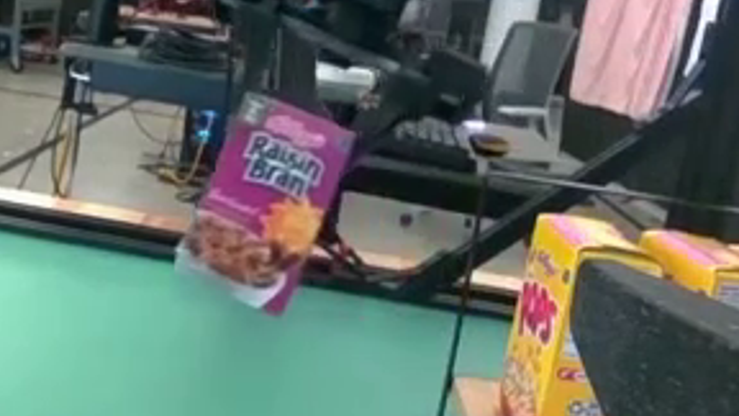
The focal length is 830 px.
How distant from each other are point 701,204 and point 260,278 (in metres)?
0.44

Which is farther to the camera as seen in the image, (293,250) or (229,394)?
(229,394)

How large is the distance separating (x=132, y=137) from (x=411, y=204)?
4585 mm

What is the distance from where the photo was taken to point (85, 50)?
1264mm

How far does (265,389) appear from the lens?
59.4 centimetres

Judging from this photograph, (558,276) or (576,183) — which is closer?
(558,276)

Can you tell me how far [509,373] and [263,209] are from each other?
0.575 ft

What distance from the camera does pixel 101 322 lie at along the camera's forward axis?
639 mm

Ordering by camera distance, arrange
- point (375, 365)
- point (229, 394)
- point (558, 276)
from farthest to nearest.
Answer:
point (375, 365) > point (229, 394) > point (558, 276)

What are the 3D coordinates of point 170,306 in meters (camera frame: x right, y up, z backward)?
(-0.170, -0.085, -0.696)

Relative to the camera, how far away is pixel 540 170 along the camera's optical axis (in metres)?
1.33

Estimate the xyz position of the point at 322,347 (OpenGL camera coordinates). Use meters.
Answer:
(-0.041, -0.112, -0.683)

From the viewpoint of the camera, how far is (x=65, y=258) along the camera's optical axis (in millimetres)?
751

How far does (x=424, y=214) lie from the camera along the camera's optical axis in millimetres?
1226

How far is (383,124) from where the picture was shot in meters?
0.54

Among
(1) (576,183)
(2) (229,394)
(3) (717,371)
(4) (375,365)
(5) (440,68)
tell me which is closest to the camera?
(3) (717,371)

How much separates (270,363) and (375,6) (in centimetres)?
28.5

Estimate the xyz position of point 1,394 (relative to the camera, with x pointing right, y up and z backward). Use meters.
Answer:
(-0.235, -0.121, -0.506)

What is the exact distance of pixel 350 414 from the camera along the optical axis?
589 millimetres

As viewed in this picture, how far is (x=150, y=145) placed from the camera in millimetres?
5343

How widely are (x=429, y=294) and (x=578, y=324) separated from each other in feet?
2.37

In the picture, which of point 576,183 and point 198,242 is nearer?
point 198,242

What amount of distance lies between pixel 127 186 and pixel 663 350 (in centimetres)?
447.8
